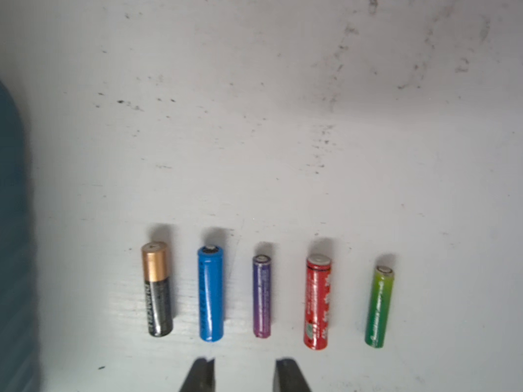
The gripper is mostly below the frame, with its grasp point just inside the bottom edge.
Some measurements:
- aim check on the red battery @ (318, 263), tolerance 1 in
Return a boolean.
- False
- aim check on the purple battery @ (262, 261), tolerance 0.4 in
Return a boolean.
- False
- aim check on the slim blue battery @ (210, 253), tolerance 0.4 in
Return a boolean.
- False
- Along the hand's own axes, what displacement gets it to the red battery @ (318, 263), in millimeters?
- Right: 42 mm; down: 20 mm; forward: 76 mm
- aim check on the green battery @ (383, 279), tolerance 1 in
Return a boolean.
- False
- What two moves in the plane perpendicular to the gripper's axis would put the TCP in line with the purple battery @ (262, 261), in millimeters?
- Right: 14 mm; down: 22 mm
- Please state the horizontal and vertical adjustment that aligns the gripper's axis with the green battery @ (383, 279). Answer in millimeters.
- Right: 78 mm; down: 30 mm
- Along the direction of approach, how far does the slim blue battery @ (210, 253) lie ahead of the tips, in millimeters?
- 79 mm
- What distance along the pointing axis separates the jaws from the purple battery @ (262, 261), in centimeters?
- 7.9 cm
